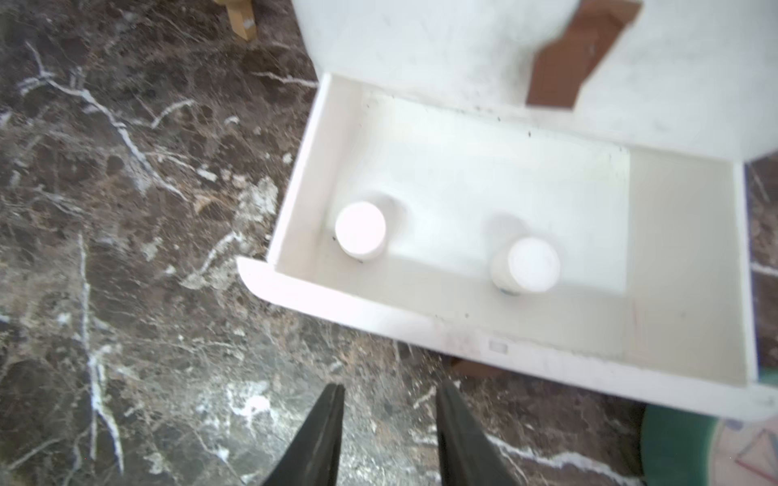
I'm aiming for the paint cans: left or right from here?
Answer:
Left
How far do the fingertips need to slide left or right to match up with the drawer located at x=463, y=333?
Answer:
4 centimetres right
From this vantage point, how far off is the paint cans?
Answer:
Around 18 centimetres
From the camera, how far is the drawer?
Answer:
Around 13 centimetres
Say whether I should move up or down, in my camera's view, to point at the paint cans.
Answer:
Up
